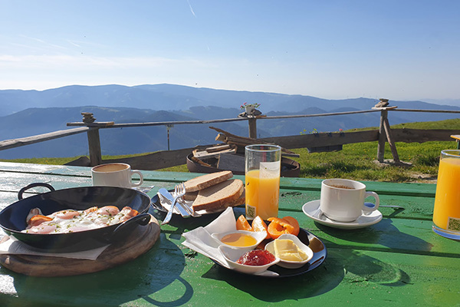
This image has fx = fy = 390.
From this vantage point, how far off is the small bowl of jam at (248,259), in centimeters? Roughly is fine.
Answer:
roughly 58 cm
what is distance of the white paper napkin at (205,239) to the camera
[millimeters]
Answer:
roughly 653 mm
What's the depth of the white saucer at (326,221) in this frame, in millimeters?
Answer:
roughly 752 mm
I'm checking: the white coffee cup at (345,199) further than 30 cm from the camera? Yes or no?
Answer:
yes
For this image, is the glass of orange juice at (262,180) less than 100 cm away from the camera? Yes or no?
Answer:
yes
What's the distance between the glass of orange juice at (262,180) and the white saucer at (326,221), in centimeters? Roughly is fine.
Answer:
roughly 15 cm
